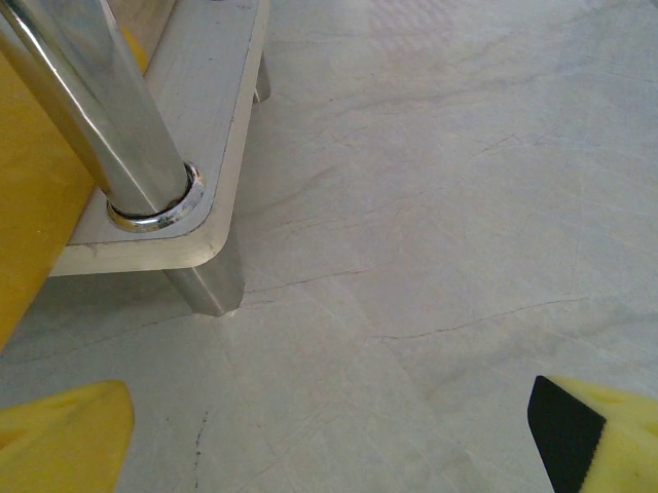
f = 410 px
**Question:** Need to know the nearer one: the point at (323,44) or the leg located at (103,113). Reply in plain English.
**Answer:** The nearer to the camera, of the point at (323,44) and the leg located at (103,113), is the leg located at (103,113).

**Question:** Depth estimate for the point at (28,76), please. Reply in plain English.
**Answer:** The z-distance from the camera to the point at (28,76) is 0.09 metres.

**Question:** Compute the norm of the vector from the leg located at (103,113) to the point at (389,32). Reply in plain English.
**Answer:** From the leg located at (103,113) to the point at (389,32) it is 0.27 metres.

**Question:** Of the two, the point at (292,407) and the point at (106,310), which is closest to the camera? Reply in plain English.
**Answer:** The point at (292,407) and the point at (106,310) differ in depth, and the closer of them is the point at (292,407).

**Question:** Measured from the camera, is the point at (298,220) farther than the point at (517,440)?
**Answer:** Yes.

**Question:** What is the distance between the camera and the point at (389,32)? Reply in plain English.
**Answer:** The distance between the lens and the point at (389,32) is 0.31 metres.

